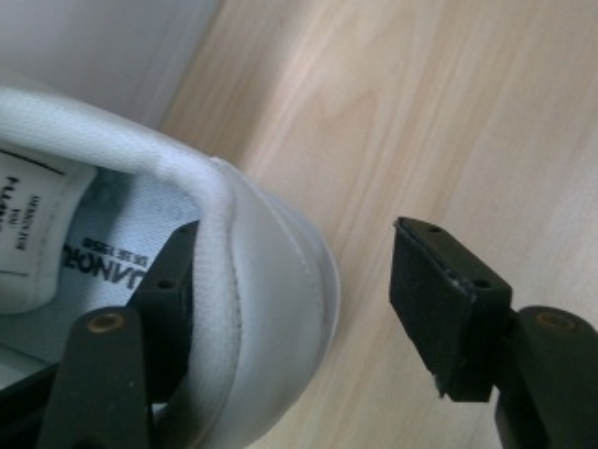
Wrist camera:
**Based on this photo, what's the distance between the surface at x=464, y=289 and the surface at x=208, y=128? In inches, please. Use a full sentence.**
From the surface at x=464, y=289 to the surface at x=208, y=128 it is 6in.

**Figure out the depth difference between the surface at x=440, y=431 and the closer surface at x=8, y=352
In inches, please. Use a full sentence.**
Seen from the camera, the surface at x=440, y=431 lies further off than the surface at x=8, y=352 by about 2in.

**What's the range from the camera to the surface at x=522, y=199? In inches, please. Use a full sentence.**
The scene depth at the surface at x=522, y=199 is 7in.

**How far from the surface at x=522, y=199 is the surface at x=322, y=380? In inches, please. Use a full sentence.**
The actual distance between the surface at x=322, y=380 and the surface at x=522, y=199 is close to 4in.

**How far away from the viewer does the surface at x=469, y=380 sit? In inches, please. Use a full sentence.**
The surface at x=469, y=380 sits 3in from the camera.

**what's the real distance the surface at x=469, y=380 to the surface at x=8, y=352
In inches, please. Use a full sentence.**
The surface at x=8, y=352 lies at a distance from the surface at x=469, y=380 of about 5in.

**Depth estimate for the surface at x=322, y=380, please. In inches, please. Use a full sentence.**
In this image, the depth of the surface at x=322, y=380 is roughly 7in.

**Is distance camera to the surface at x=464, y=289 smaller than 1.4in?**
No.

